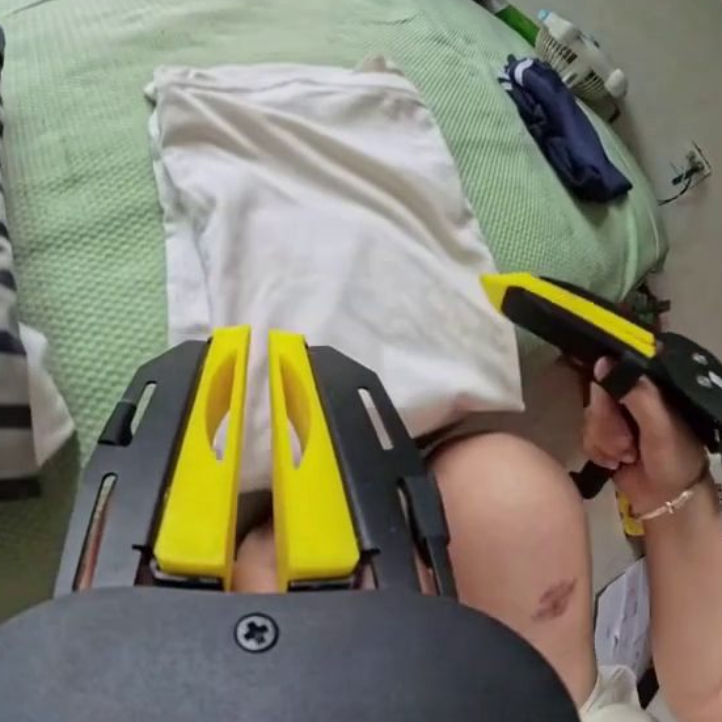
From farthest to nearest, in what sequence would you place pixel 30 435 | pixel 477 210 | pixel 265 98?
pixel 477 210, pixel 265 98, pixel 30 435

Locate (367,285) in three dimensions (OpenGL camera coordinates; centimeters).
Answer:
(0.7, 6.3, -30.5)

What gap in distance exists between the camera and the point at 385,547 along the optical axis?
6.9 centimetres

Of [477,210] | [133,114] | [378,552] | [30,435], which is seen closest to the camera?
[378,552]

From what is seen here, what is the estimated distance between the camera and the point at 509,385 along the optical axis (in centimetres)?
37.8

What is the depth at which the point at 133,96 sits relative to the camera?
0.267 m

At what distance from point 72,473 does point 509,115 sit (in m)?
0.757

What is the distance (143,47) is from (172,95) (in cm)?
12.7

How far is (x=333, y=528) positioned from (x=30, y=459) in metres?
0.179

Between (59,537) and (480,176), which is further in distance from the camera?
(480,176)

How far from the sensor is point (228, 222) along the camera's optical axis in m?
0.270

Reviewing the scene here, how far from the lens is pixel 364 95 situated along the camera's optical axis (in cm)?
34.0

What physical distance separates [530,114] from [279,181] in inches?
20.72

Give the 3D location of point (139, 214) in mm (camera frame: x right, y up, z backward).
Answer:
(-176, 124, -249)

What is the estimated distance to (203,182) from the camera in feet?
0.878

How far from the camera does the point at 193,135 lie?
0.270 metres

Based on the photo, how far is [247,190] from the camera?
0.285 m

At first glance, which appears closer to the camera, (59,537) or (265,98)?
(59,537)

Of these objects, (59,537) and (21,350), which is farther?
(59,537)

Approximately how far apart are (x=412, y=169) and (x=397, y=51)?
0.305 metres

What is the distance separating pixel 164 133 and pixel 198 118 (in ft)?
0.126

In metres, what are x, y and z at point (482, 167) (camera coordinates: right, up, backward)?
(0.170, 0.246, -0.440)

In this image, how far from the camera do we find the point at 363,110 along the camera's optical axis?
0.344 metres
